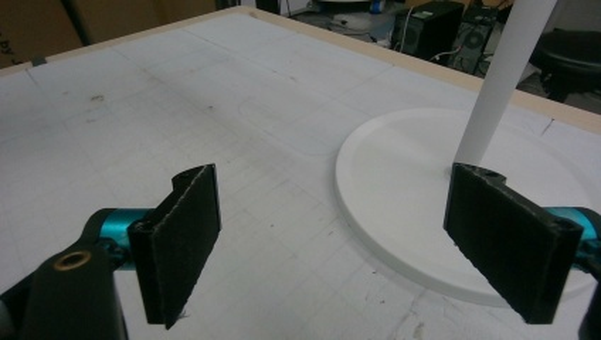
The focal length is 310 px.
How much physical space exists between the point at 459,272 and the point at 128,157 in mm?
297

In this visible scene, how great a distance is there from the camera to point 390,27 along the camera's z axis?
7.214 feet

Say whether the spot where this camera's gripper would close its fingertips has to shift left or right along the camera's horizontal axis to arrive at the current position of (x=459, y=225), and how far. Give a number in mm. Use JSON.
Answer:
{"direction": "right", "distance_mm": 41}

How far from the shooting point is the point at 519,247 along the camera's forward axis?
7.0cm

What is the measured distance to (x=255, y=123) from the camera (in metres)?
0.336

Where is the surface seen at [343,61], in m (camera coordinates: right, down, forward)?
(0.064, -0.158, 0.450)

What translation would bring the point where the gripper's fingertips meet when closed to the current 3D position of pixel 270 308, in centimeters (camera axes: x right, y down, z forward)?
(-2.7, 7.8, 7.4)

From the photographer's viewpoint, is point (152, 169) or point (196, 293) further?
point (152, 169)

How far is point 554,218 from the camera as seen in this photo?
2.56 inches

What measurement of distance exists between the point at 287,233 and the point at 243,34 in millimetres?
438

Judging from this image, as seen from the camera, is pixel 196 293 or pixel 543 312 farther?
pixel 196 293

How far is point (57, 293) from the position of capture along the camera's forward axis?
0.168 ft

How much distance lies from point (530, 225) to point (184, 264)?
8.2cm

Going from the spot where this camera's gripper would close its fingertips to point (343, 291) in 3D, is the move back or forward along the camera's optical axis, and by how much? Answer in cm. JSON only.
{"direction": "forward", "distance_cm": 8.0}

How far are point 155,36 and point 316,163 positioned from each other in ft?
1.485

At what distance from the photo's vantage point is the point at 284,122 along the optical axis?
33.6cm

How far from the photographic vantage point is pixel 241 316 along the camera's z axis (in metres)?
0.184

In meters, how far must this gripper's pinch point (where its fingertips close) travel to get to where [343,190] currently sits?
0.131

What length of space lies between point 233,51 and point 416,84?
0.283 m

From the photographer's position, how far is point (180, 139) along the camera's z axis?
31.8 centimetres

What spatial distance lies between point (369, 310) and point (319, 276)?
0.036 metres

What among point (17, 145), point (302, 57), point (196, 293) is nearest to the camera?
point (196, 293)

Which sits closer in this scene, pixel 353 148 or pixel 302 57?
pixel 353 148

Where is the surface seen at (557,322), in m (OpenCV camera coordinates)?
(0.146, 0.087, 0.174)

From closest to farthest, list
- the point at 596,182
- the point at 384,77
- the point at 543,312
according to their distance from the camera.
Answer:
the point at 543,312 < the point at 596,182 < the point at 384,77

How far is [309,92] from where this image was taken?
38.4cm

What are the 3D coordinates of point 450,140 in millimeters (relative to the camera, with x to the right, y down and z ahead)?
(139, -27, 284)
